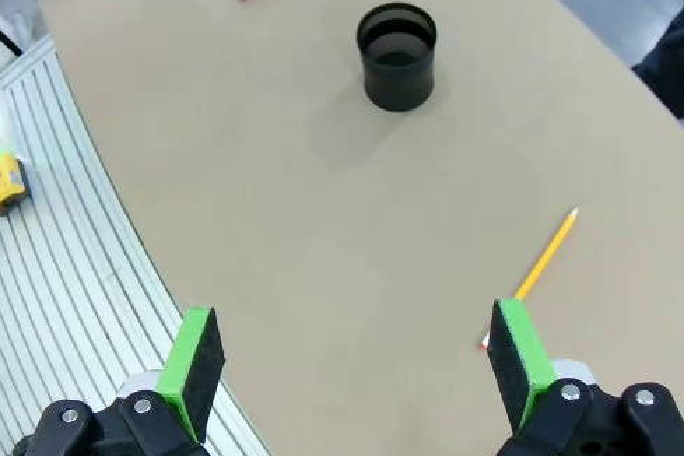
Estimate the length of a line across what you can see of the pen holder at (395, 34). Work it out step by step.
Actual size ~ 12.0 cm
Opposite edges: (396, 3), (396, 111)
Size in pixels = 111 - 3 = 108 px
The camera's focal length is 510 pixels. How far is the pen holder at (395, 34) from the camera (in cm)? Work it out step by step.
Distance = focal length * actual size / size in pixels = 510 * 12.0 / 108 = 56.7 cm
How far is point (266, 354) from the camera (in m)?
0.509
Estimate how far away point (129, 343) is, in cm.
66.0
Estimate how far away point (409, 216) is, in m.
0.541
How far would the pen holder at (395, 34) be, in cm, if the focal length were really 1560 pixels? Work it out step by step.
Distance = focal length * actual size / size in pixels = 1560 * 12.0 / 108 = 173.3 cm
